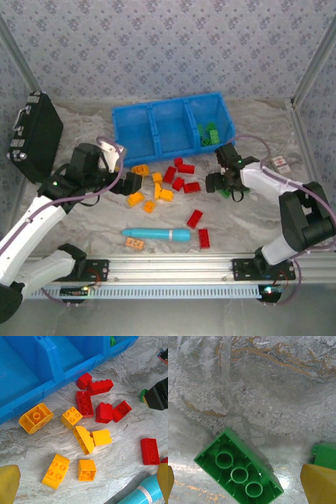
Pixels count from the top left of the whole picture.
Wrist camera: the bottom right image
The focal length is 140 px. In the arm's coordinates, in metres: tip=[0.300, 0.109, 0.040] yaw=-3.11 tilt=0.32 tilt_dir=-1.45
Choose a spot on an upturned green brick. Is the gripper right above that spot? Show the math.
Upturned green brick: at (239, 470)
Going straight down, the gripper lands at: (237, 467)
Error right in the image ~ 0.001 m
Error up in the image ~ -0.005 m
Image right, in the arm's axes = (cos(yaw), sin(yaw)) = (cos(-3.11), sin(-3.11)) = (-1.000, -0.032)
Image up, in the arm's axes = (-sin(yaw), cos(yaw)) = (0.032, -1.000)
Move = error right * image right + error up * image up = 0.001 * (-1.000, -0.032) + (-0.005) * (0.032, -1.000) = (-0.001, 0.005) m
Goal = tip + move = (0.300, 0.109) + (-0.001, 0.005) = (0.299, 0.114) m
Distance to move = sqrt((-0.001)**2 + 0.005**2) = 0.005 m
Lined up (within 0.02 m)? 0.005 < 0.02, so yes
